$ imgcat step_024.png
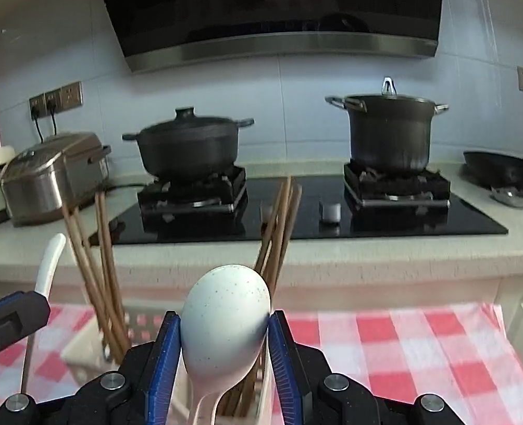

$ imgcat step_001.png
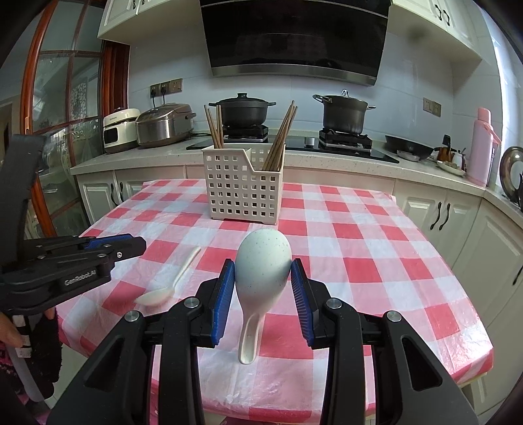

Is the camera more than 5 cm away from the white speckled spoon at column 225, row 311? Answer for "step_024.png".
Yes.
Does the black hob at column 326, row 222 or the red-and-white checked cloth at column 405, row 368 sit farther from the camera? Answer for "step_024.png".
The black hob.
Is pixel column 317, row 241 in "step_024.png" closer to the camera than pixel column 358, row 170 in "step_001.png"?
Yes.
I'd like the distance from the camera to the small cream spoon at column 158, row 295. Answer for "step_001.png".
23.0 cm.
